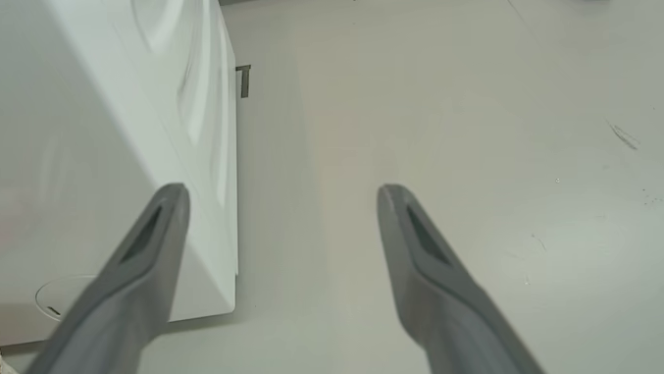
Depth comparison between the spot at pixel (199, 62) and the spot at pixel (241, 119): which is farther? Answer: The spot at pixel (241, 119).
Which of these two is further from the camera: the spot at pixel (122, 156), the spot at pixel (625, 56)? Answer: The spot at pixel (625, 56).
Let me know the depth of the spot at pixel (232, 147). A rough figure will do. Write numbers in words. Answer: Sixty centimetres.
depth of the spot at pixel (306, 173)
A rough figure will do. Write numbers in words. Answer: Sixty-one centimetres.
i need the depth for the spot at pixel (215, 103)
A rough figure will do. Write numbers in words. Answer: Fifty-five centimetres.
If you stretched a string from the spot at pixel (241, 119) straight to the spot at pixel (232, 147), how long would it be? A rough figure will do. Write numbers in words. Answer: Nine centimetres.
